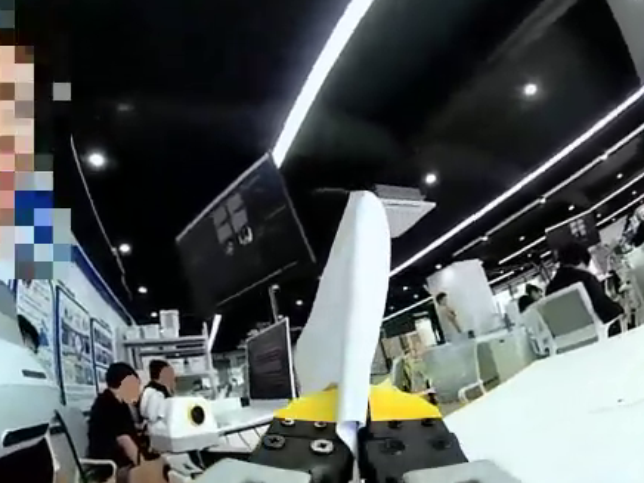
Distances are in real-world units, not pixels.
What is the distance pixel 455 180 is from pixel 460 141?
0.739 metres

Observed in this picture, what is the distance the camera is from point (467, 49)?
6.641ft

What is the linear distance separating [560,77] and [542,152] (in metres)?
1.328

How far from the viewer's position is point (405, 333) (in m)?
4.883

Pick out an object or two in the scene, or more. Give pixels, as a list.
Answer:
- sheet (350, 310)

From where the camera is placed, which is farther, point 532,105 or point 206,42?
point 532,105

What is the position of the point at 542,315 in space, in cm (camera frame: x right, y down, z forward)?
(145.7, 49.4, 164.8)

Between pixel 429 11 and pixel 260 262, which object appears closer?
pixel 260 262

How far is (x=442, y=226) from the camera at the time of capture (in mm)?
4632

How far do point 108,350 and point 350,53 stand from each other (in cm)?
422.4

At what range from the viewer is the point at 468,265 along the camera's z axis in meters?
5.740

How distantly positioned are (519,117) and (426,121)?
116.9 cm

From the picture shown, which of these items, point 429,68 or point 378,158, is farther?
point 378,158

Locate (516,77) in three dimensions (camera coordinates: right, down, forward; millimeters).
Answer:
(1819, -1620, 2264)

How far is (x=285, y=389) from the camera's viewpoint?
2.537 ft

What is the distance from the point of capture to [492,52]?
2.031m

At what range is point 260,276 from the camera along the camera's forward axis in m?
0.931

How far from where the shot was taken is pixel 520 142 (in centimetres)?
310.3
